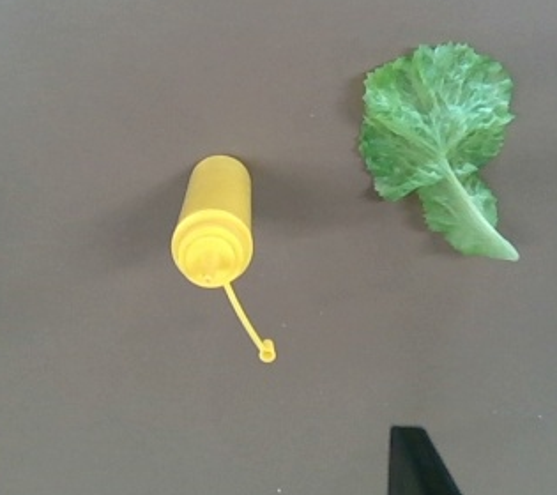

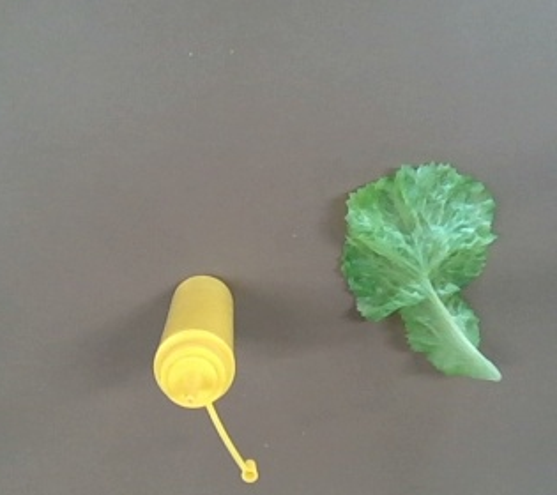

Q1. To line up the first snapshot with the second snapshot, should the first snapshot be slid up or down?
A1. Down

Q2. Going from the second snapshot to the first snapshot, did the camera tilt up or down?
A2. Down

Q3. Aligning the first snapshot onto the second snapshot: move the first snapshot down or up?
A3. Down

